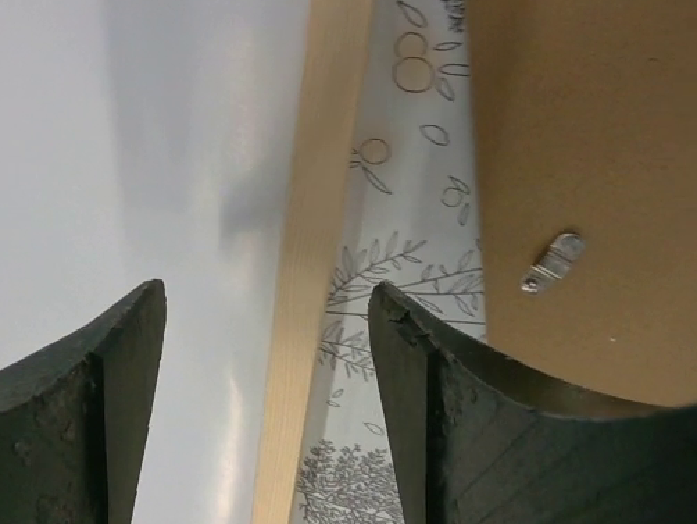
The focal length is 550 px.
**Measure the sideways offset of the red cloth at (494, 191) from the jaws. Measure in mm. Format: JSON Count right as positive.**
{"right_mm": null}

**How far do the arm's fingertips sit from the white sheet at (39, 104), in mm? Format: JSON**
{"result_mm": 101}

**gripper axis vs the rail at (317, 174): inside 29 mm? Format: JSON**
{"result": true}

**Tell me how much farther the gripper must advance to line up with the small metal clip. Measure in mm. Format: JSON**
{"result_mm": 12}

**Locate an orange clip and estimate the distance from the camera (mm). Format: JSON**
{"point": null, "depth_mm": null}

